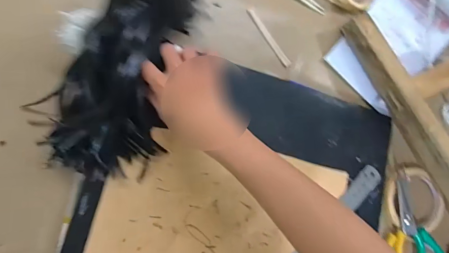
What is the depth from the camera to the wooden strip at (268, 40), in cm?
49.5
